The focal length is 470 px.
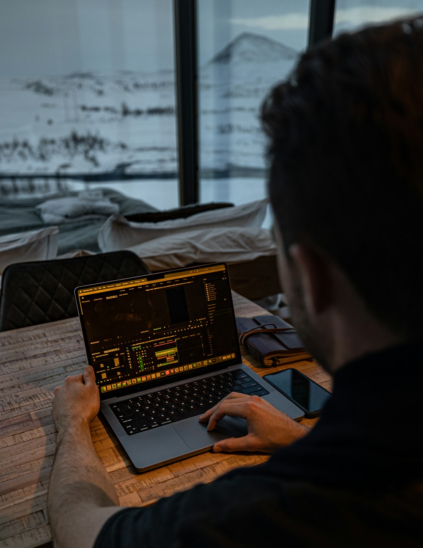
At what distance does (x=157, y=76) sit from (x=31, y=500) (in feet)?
14.7

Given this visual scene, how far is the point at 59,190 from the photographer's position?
4695 mm

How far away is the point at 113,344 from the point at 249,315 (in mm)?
566

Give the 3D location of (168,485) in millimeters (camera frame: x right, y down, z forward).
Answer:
(-72, 357, 799)

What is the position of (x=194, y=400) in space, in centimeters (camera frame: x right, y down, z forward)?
(-4, 27, 103)

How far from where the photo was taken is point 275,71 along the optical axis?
4156mm

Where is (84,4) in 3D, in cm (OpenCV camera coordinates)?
(-113, -240, 422)

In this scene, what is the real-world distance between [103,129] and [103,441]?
4204 mm

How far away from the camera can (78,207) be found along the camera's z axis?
373cm

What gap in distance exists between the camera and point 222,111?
4.60m

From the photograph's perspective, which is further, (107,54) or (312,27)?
(107,54)

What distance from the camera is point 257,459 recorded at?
864 mm

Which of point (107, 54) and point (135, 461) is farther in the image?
point (107, 54)

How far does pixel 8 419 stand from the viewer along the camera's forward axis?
39.0 inches

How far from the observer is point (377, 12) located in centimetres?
299

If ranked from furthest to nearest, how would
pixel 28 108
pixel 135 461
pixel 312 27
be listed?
1. pixel 28 108
2. pixel 312 27
3. pixel 135 461

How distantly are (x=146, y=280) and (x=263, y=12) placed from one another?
375 cm

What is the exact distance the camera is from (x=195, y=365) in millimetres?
1132

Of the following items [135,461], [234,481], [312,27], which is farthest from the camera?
[312,27]

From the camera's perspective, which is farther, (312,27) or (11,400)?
(312,27)

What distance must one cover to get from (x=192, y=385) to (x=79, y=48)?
13.7ft

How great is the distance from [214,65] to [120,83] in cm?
92

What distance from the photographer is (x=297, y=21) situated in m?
3.74
